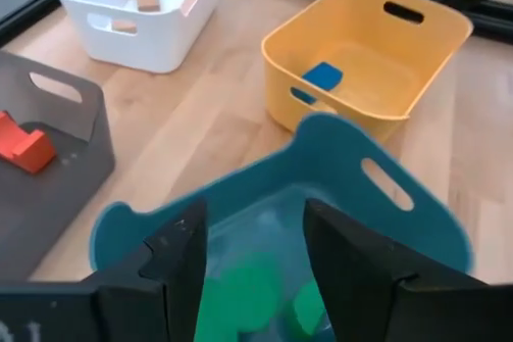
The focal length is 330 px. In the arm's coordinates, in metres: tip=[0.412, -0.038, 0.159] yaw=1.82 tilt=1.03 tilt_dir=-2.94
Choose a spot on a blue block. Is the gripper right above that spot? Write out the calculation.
Blue block: at (322, 75)
Going straight down, the gripper lands at: (225, 324)
Offset right in the image ≈ 0.110 m
Offset up in the image ≈ 0.254 m
Image right, in the arm's axes = (cos(yaw), sin(yaw)) = (cos(1.82), sin(1.82)) = (-0.247, 0.969)
Image up, in the arm's axes = (-sin(yaw), cos(yaw)) = (-0.969, -0.247)
Move = offset right · image right + offset up · image up = 0.110 · (-0.247, 0.969) + 0.254 · (-0.969, -0.247) = (-0.273, 0.044) m
Goal = tip + move = (0.412, -0.038) + (-0.273, 0.044) = (0.139, 0.006) m
Length of the move = √((-0.273)² + 0.044²) = 0.277 m
Lined up (within 0.02 m)? 0.277 ≥ 0.02, so no
